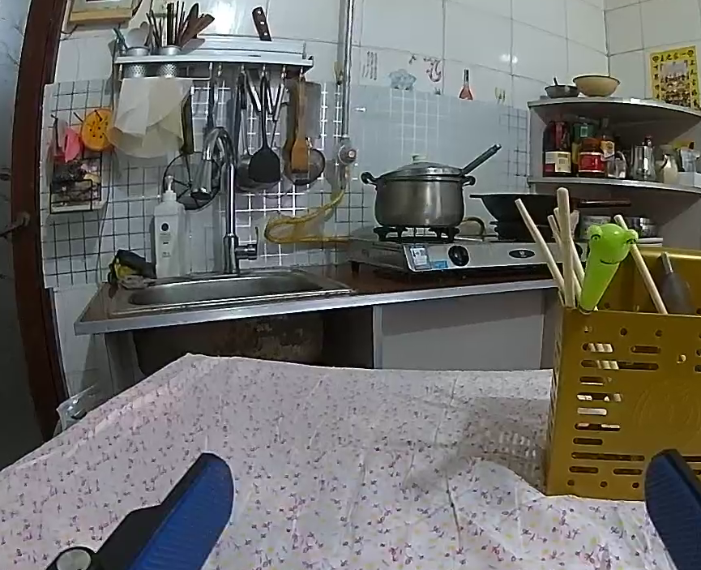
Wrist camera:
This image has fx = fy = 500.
Question: What is the distance between the camera and the spot at [487, 308]?
Answer: ~126 centimetres.

Question: What distance is the spot at [352, 123] from the camera at?
Answer: ~161 centimetres.

Question: what's the real distance the spot at [19, 327] to the spot at [487, 308]
Answer: ~138 centimetres.

Question: Where along the depth axis is the spot at [422, 550], counting from the camera?
Answer: ~25 centimetres.

